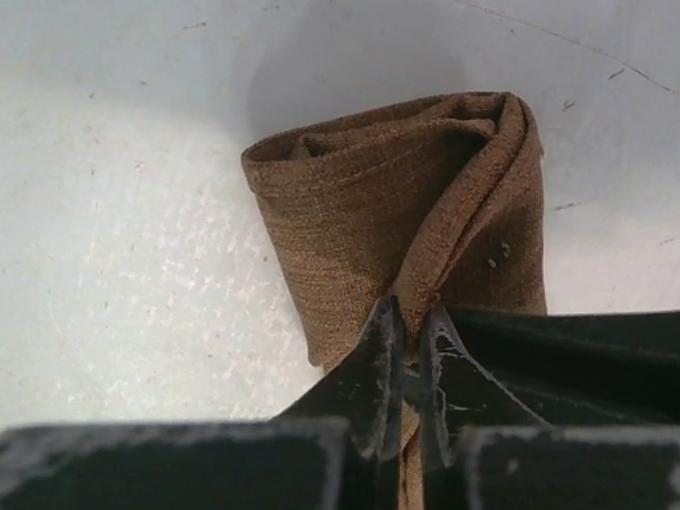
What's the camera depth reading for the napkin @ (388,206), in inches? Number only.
5.8
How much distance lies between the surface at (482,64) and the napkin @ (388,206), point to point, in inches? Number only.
2.2
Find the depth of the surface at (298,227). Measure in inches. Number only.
6.0
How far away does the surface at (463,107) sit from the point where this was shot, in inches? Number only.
6.3
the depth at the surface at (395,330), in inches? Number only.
4.7
